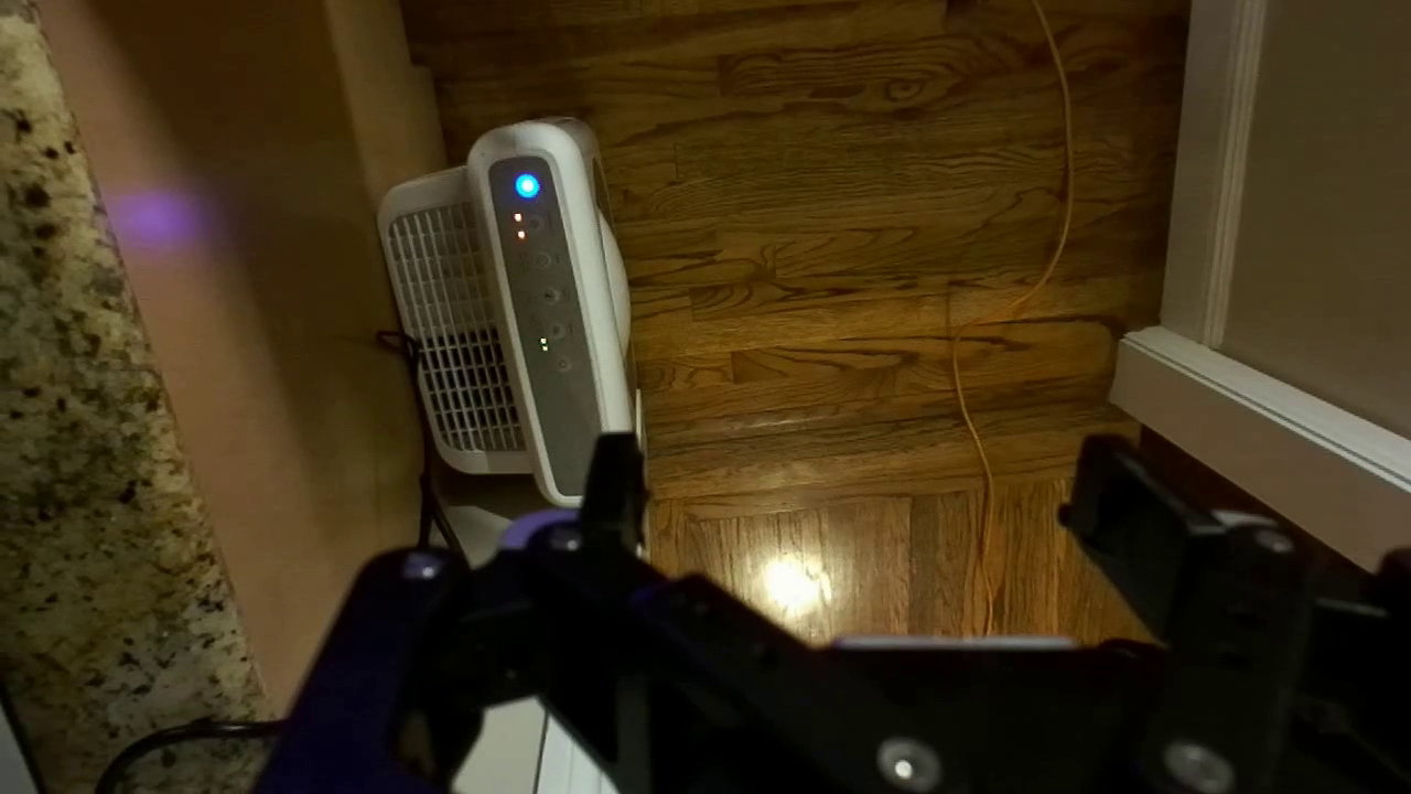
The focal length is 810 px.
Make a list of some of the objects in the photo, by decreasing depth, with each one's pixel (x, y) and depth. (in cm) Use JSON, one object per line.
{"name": "black power cord", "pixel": [399, 340], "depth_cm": 90.5}
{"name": "white air purifier", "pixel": [507, 274], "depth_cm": 81.2}
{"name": "black power cord", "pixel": [214, 730], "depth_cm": 43.6}

